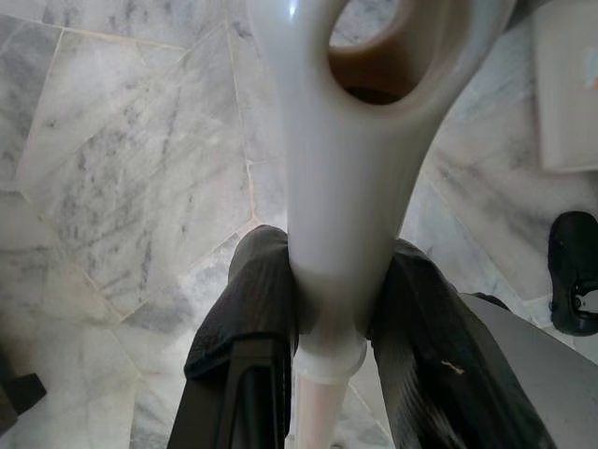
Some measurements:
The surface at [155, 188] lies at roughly 28.5 inches from the camera.
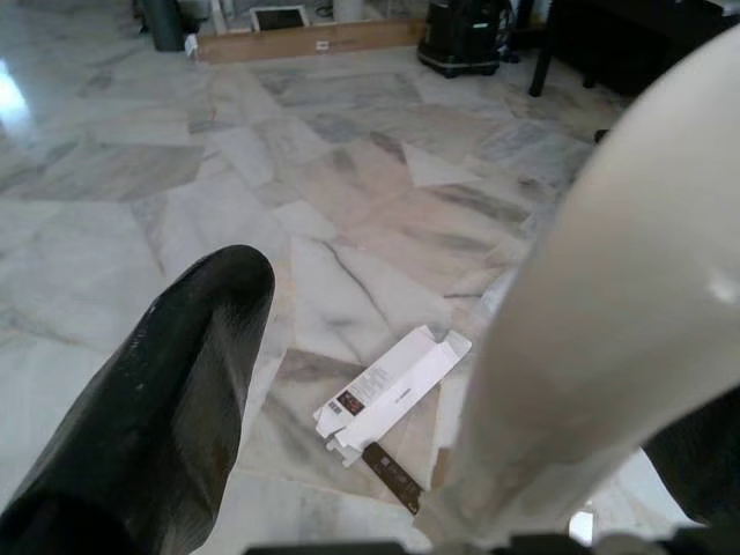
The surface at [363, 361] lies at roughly 36.5 inches from the camera.
